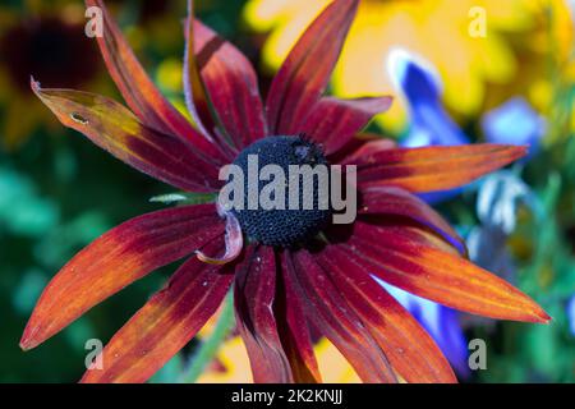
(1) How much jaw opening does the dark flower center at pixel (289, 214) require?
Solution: 1.9 cm
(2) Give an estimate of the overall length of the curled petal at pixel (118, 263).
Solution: 4.0 cm
